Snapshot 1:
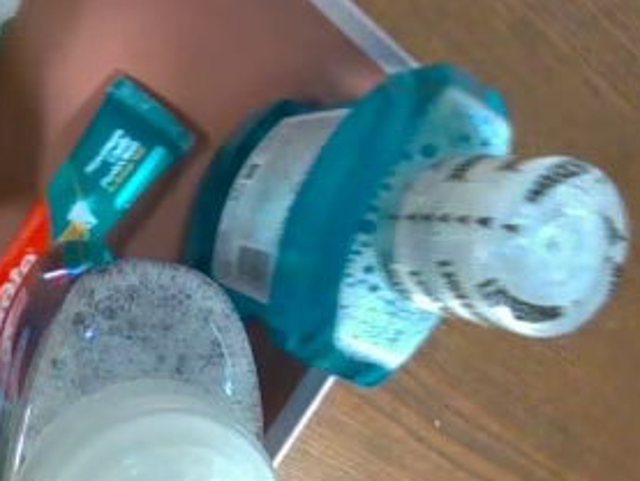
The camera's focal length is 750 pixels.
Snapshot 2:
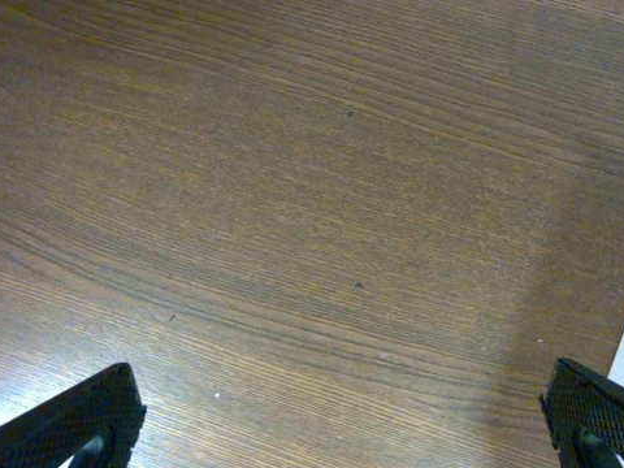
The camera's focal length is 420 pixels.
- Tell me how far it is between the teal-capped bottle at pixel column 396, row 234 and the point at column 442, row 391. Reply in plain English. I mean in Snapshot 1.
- About 20.7 centimetres apart.
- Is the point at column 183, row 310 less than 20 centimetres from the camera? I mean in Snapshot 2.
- no
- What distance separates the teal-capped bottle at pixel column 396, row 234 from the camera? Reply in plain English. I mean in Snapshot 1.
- Approximately 15.5 centimetres.
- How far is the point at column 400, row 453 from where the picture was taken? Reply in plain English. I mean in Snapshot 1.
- Close to 33.9 centimetres.
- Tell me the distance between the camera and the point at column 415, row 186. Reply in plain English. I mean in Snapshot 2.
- 27.4 centimetres.
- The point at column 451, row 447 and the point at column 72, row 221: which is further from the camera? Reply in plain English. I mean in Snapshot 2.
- The point at column 72, row 221 is the more distant one.
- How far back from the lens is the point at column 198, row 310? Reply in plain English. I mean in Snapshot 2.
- I'd say 29.0 centimetres.
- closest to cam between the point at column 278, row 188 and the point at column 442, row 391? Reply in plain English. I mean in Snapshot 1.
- It's the point at column 278, row 188.
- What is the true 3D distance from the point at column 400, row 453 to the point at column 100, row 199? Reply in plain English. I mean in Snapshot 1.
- Just about 17.8 centimetres.
